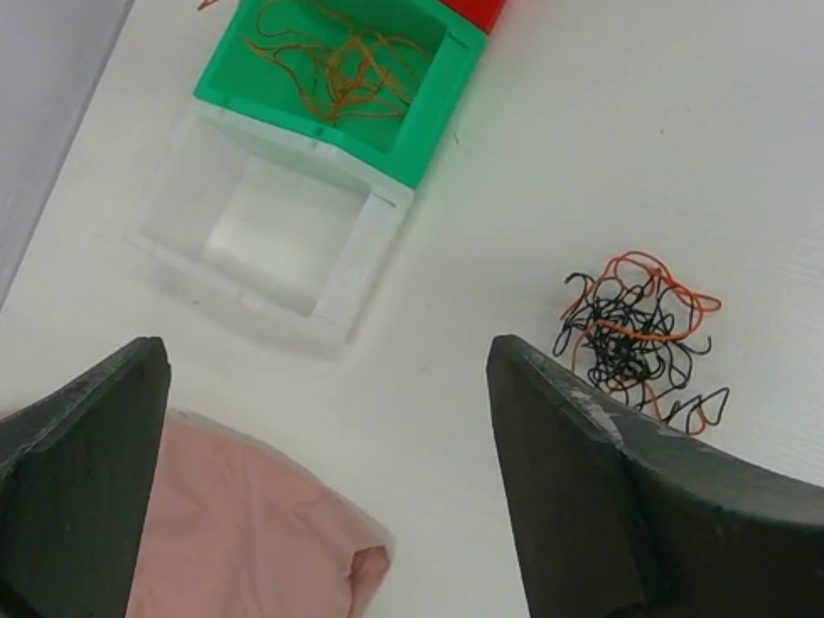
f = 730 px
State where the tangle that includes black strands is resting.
It is lying on the white surface, outside the containers.

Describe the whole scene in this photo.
A white surface is seen from above, with two dark gripper fingers reaching in from the bottom of the view. Open containers, one green with orange strands inside and one whitish and empty, sit near the top left, with part of something red at the top edge. A tangle of black and orange strands lies on the right, and a pink cloth lies at the lower left.

What left-right shift would put the TCP in line with the pink cloth near (x=241, y=539) in inches? Just the number. Use signs: + is left.
+2.4

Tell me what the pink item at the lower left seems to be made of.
It seems to be made of soft fabric.

